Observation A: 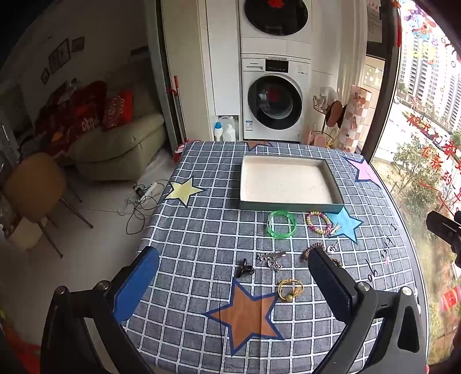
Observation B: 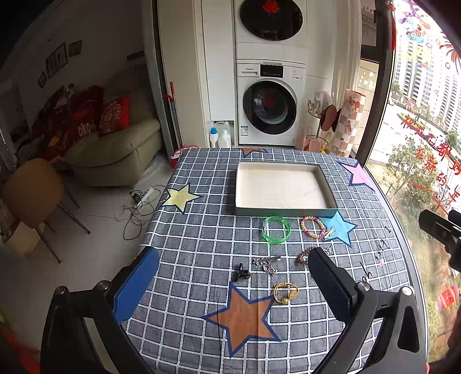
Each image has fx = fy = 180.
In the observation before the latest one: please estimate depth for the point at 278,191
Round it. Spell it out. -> fifty centimetres
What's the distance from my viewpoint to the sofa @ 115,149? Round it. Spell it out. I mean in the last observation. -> one hundred one centimetres
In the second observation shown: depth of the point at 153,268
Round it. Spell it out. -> ten centimetres
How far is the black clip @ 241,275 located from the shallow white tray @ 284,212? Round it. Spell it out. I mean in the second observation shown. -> twenty centimetres
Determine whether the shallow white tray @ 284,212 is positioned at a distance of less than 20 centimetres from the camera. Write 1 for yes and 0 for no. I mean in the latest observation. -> 0
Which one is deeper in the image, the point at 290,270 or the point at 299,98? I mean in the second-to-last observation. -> the point at 299,98
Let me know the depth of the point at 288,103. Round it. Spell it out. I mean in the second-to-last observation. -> one hundred twenty-six centimetres
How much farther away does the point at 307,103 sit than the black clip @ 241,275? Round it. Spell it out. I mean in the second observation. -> one hundred centimetres
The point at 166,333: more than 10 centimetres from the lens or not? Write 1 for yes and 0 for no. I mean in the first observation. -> 1
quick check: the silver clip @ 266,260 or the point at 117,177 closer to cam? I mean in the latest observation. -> the silver clip @ 266,260
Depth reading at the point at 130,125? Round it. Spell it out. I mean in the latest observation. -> one hundred thirty centimetres
